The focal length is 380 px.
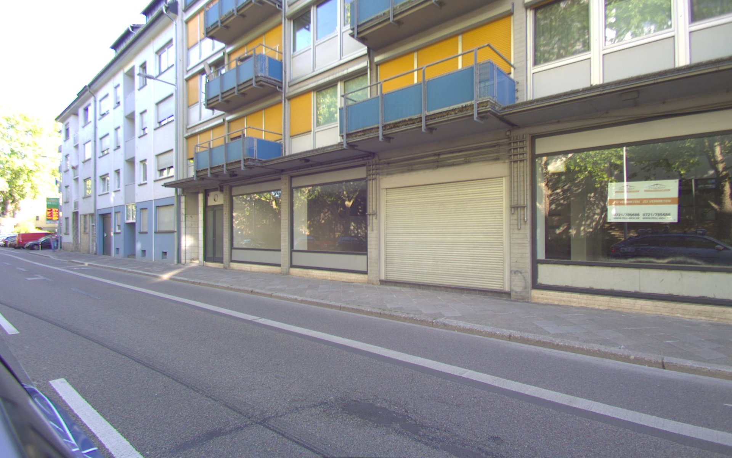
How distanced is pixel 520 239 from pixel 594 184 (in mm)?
6194

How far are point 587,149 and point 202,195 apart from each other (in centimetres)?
1523

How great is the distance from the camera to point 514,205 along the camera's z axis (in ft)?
26.1

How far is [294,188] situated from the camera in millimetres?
13025

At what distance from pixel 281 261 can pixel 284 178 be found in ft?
9.27

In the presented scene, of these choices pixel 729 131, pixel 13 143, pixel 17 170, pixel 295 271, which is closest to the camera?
pixel 729 131

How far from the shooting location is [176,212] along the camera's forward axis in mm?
18513

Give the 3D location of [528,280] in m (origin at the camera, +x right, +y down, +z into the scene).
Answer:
(3.46, 1.05, 7.79)

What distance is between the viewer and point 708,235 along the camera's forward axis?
1634cm

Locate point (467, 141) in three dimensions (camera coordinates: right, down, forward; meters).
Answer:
(2.45, -1.93, 8.73)

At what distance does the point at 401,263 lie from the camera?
10.0 metres

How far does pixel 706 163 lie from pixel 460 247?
5.97m

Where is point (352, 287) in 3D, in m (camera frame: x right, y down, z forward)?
(-0.22, 1.56, 10.31)

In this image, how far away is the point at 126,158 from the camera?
81.0 feet

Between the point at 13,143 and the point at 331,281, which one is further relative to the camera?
the point at 13,143

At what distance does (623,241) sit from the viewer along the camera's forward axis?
17667 millimetres

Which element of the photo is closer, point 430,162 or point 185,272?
point 430,162

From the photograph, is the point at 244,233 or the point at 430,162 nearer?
the point at 430,162

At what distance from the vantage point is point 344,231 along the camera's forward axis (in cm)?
2086

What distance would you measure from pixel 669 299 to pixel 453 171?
4691 mm

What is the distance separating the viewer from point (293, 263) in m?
13.1

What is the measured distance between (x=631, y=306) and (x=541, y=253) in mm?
1813

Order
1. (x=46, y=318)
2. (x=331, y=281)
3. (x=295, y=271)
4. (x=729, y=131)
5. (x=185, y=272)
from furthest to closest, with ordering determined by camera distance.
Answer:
(x=185, y=272), (x=295, y=271), (x=331, y=281), (x=46, y=318), (x=729, y=131)
